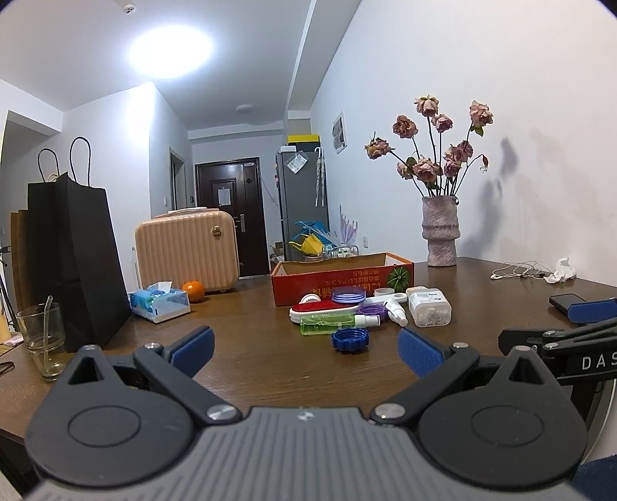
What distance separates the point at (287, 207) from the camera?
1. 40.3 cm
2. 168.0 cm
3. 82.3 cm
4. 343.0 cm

4.

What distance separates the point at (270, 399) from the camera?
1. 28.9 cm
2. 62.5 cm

1.

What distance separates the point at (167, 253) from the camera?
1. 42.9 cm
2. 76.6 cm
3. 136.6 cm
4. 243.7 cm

2.

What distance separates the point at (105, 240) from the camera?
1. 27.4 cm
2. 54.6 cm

2.

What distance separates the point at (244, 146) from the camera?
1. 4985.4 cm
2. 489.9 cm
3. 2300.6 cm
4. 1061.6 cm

2.

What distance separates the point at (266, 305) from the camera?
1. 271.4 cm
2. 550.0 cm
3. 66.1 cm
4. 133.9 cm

3.

